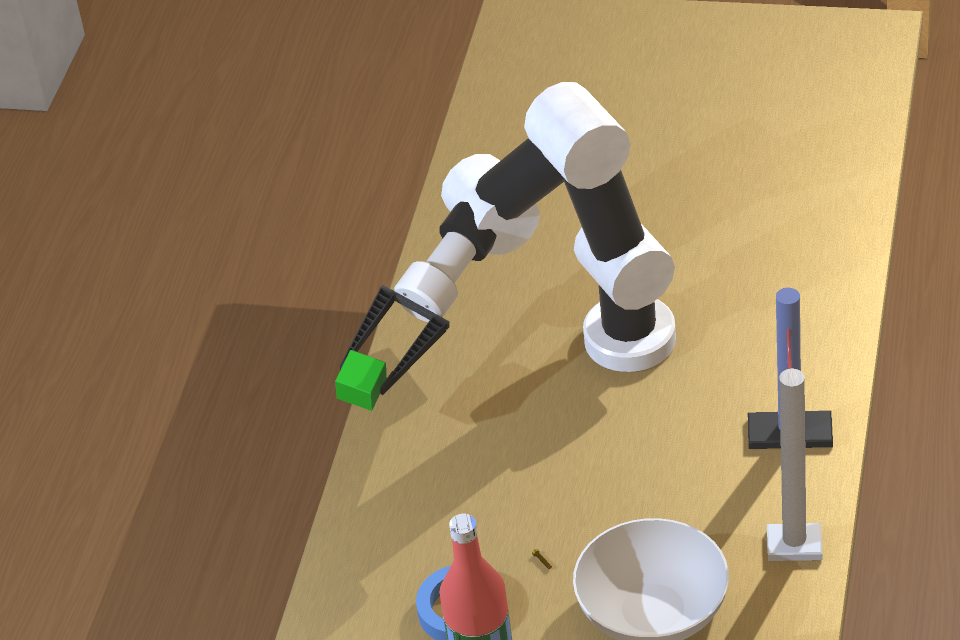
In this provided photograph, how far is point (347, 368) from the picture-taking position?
3.31m

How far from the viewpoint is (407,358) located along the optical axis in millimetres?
3344

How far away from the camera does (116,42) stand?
16.941 feet

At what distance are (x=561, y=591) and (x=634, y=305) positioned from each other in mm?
415

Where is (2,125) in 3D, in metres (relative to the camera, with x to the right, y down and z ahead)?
(-0.917, -0.374, 5.006)

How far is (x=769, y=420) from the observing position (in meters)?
3.38

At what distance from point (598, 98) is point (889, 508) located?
803mm

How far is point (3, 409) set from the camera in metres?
4.44

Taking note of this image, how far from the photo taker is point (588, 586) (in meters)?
3.19

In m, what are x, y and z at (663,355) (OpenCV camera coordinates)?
(0.246, 0.048, 3.492)

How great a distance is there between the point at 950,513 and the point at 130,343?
1.44 meters

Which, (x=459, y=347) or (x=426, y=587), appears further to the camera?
(x=459, y=347)

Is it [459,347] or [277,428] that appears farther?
[277,428]

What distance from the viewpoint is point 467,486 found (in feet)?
11.06

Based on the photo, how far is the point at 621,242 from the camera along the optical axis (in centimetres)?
335.5

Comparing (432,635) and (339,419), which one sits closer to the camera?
(432,635)

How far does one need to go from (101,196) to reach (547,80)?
1.19 meters
